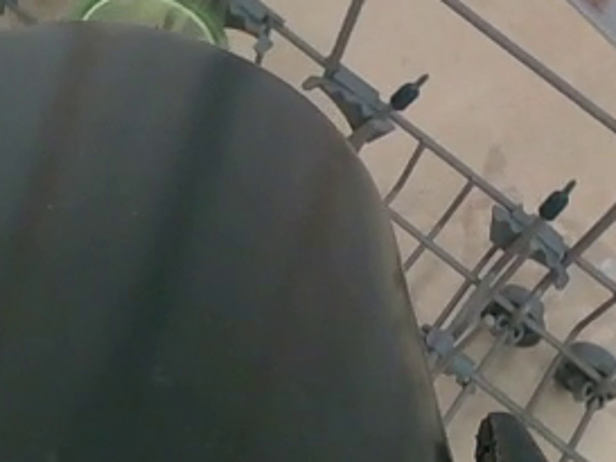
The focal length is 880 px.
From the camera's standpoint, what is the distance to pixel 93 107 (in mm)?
90

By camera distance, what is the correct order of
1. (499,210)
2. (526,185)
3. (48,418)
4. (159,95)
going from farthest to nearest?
(526,185) → (499,210) → (159,95) → (48,418)

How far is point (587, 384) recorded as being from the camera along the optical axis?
0.430 metres

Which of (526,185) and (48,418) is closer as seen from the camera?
(48,418)

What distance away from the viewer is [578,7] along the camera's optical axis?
2.045 feet

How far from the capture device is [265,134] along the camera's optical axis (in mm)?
99

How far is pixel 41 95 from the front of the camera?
90 millimetres

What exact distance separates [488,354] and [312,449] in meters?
0.378

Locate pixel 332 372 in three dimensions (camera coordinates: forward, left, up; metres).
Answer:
(0.076, -0.002, -0.012)

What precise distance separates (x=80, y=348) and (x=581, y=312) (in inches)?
17.91

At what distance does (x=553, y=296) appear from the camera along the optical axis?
487 millimetres

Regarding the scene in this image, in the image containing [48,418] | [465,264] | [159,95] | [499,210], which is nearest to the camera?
[48,418]

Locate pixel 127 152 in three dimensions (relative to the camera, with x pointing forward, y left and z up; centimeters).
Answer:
(8.4, 1.6, 0.7)

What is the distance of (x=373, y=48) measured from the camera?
550mm

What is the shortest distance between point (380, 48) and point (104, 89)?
1.558 ft

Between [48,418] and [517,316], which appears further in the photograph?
[517,316]

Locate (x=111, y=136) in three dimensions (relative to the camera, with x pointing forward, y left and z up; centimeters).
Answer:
(8.6, 1.8, 0.9)

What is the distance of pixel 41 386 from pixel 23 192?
2.1 cm

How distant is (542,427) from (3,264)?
0.402m

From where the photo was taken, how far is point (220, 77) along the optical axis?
0.337 ft

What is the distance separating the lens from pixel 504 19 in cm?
59.2

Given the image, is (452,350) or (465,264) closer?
(452,350)
